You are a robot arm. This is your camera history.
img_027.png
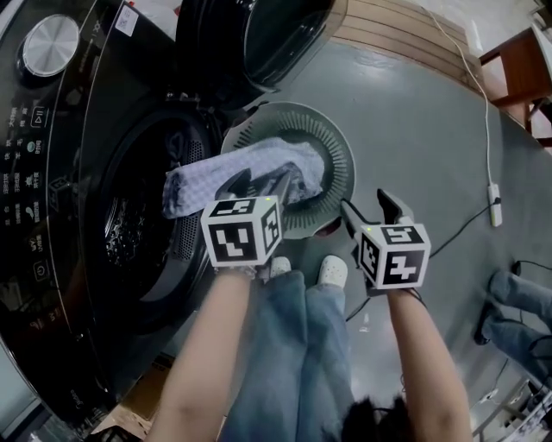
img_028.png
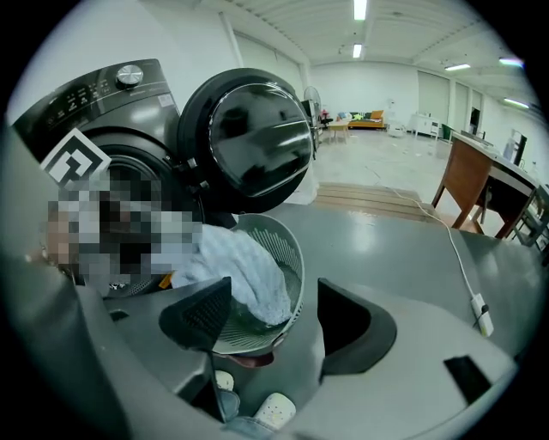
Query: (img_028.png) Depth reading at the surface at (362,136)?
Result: 303.2 centimeters
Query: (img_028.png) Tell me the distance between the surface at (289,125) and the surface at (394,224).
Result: 68.1 centimeters
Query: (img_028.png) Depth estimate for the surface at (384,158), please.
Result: 173.2 centimeters
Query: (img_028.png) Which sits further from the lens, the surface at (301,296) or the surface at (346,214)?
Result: The surface at (346,214)
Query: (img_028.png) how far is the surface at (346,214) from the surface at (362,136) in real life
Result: 402.0 centimeters
